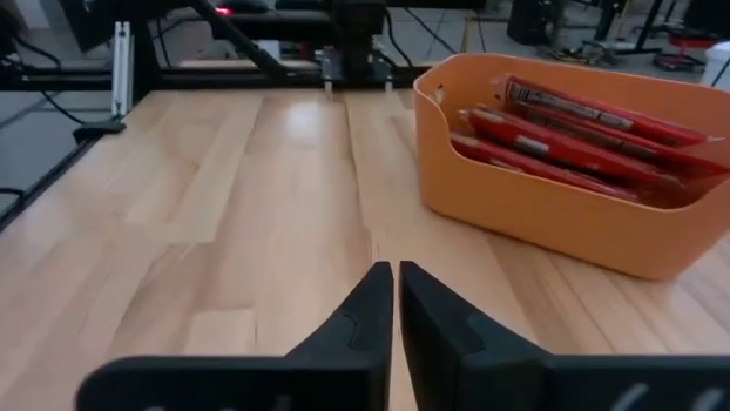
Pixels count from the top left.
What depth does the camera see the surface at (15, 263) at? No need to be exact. 0.30m
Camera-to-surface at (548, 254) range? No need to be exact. 0.34m
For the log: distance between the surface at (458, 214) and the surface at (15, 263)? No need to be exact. 0.37m
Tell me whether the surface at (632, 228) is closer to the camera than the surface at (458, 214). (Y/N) Y
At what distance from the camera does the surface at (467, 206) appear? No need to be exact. 0.34m
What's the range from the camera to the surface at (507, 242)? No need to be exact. 0.35m
